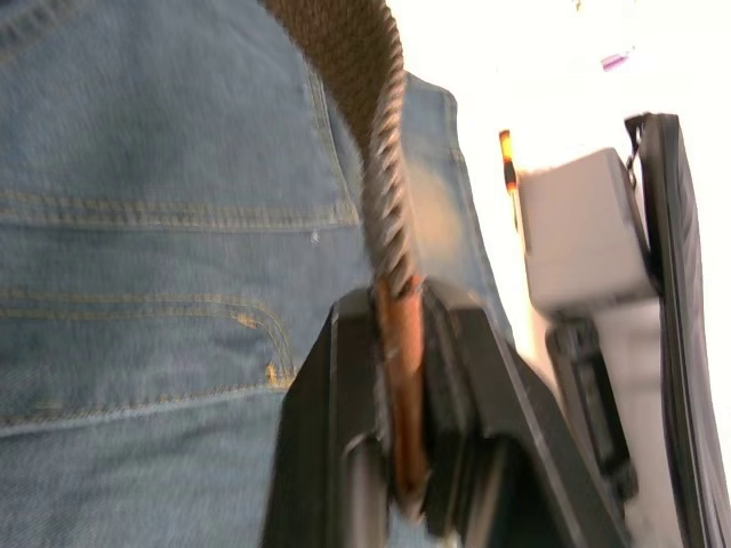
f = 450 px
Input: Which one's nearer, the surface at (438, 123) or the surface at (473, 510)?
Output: surface at (473, 510)
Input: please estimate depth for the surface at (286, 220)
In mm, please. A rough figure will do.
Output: 239
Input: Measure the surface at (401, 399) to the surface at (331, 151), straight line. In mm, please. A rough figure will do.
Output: 240
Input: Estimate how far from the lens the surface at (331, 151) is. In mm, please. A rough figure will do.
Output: 284
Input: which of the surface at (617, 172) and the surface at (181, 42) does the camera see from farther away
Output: surface at (617, 172)
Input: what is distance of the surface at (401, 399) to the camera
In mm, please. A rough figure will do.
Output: 65
